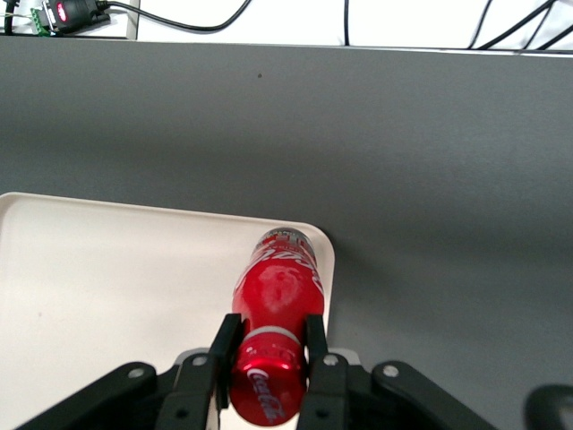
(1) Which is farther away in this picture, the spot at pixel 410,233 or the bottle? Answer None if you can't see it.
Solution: spot at pixel 410,233
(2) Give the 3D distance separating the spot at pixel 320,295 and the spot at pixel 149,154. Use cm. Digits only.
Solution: 26
